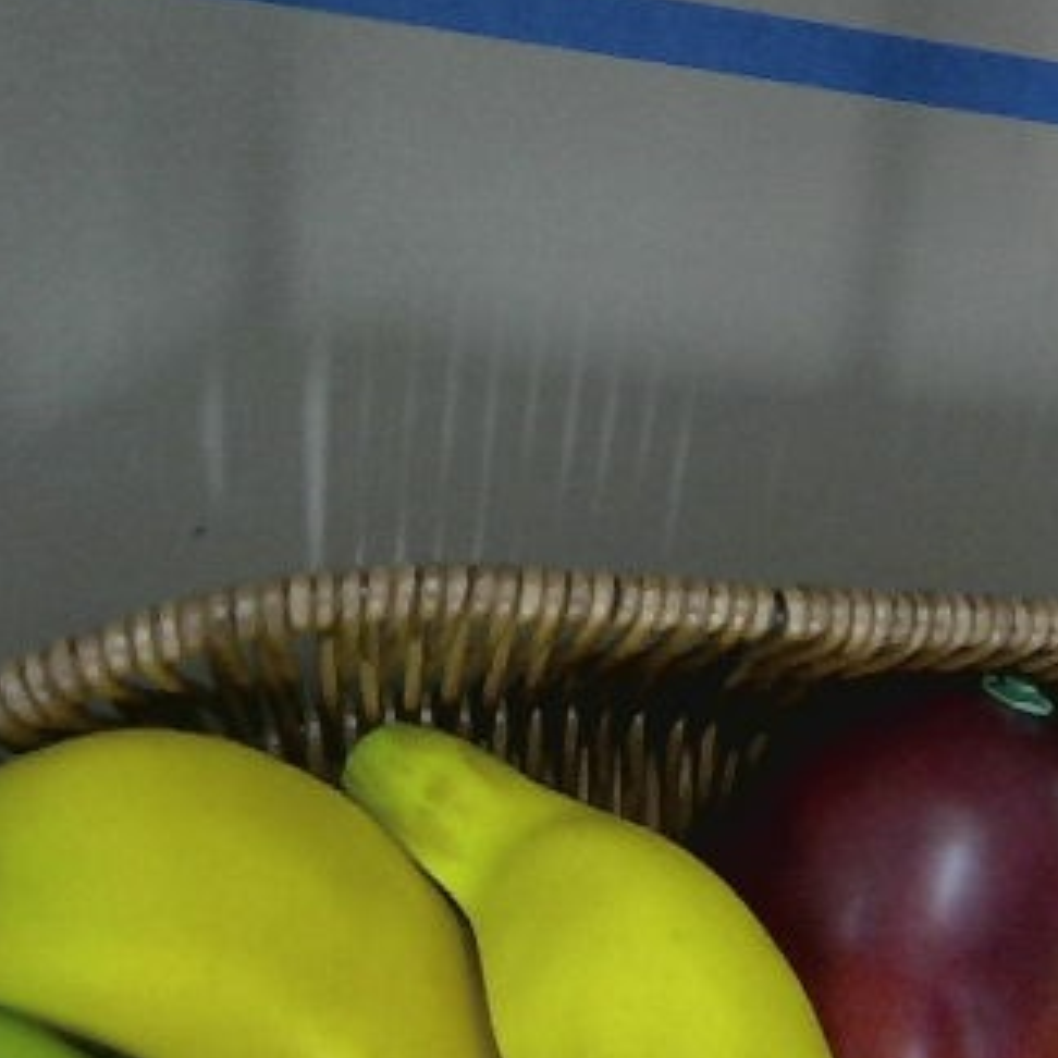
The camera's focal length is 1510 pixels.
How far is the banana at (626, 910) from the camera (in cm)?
19.1
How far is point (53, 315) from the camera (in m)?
0.214
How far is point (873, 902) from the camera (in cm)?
20.0
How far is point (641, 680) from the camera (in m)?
0.225
